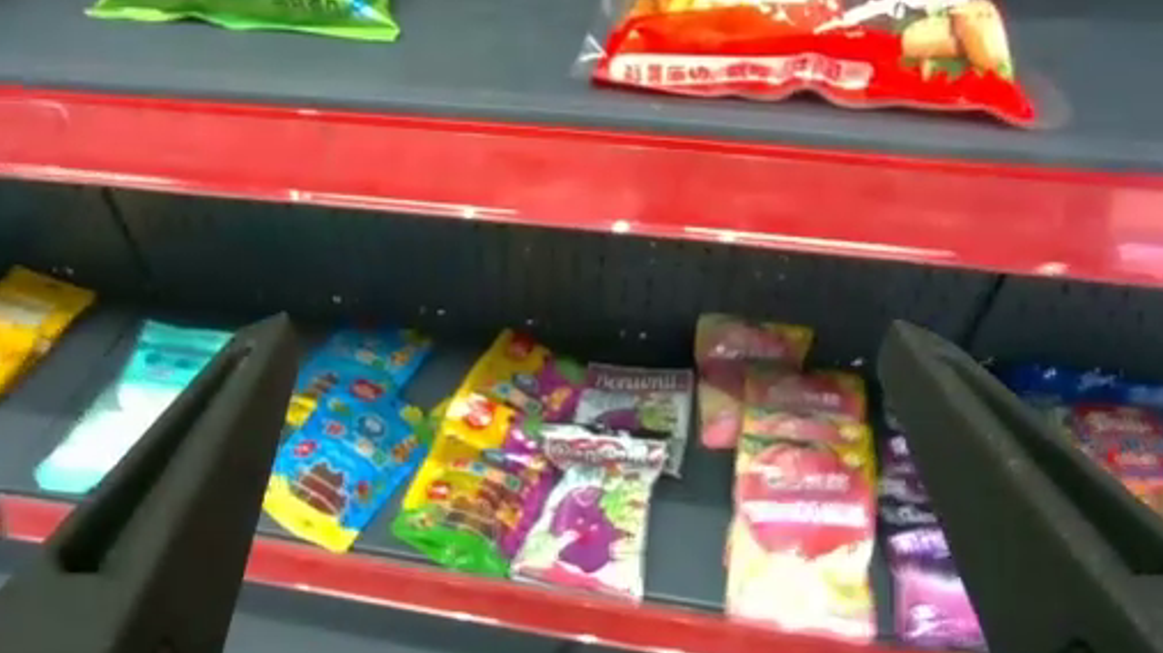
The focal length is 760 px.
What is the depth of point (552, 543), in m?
0.63
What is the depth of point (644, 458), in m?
0.66
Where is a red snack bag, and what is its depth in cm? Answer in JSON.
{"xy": [812, 31], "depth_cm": 30.4}
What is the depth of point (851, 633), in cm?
58.6
